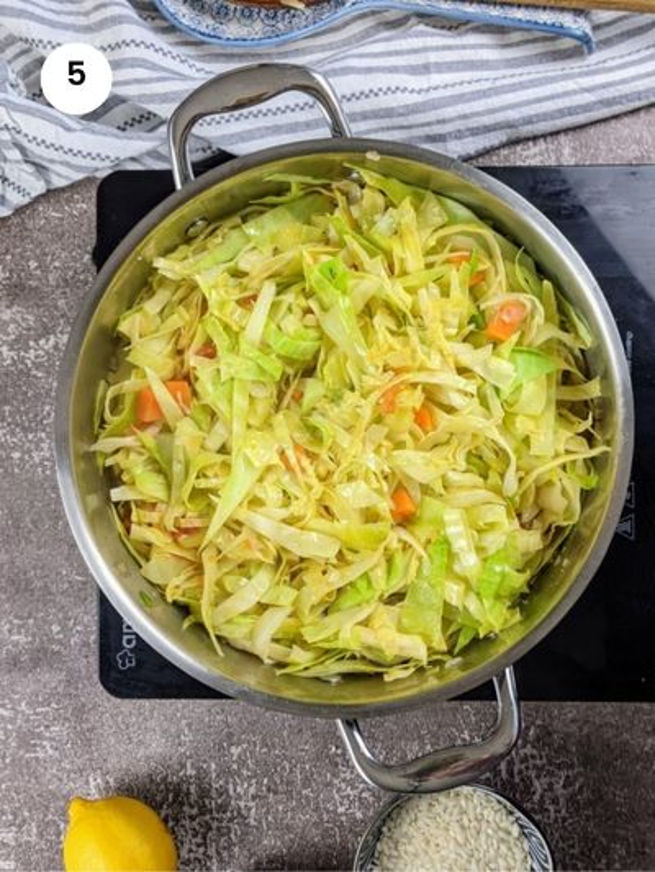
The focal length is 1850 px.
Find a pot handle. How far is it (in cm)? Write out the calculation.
Position in the image: (246, 97)
Edge pixels: (169, 128), (325, 79)
Size in pixels = sqrt((325 - 169)^2 + (128 - 79)^2) = 164 px
True size: about 8.0 cm
Distance = focal length * true size / size in pixels = 1850 * 8.0 / 164 = 90.2 cm
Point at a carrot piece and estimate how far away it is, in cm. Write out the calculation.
Position in the image: (151, 401)
Edge pixels: (136, 411), (190, 388)
Size in pixels = sqrt((190 - 136)^2 + (411 - 388)^2) = 59 px
True size: about 2.9 cm
Distance = focal length * true size / size in pixels = 1850 * 2.9 / 59 = 90.9 cm
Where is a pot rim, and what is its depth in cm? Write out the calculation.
Position in the image: (69, 378)
Edge pixels: (79, 545), (605, 305)
Size in pixels = sqrt((605 - 79)^2 + (545 - 305)^2) = 578 px
True size: about 27.8 cm
Distance = focal length * true size / size in pixels = 1850 * 27.8 / 578 = 89.0 cm
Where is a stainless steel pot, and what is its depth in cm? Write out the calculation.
Position in the image: (100, 354)
Edge pixels: (223, 79), (444, 786)
Size in pixels = sqrt((444 - 223)^2 + (786 - 79)^2) = 741 px
True size: about 35.9 cm
Distance = focal length * true size / size in pixels = 1850 * 35.9 / 741 = 89.6 cm
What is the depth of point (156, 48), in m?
1.022
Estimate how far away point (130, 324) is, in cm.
91.4
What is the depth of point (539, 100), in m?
1.028
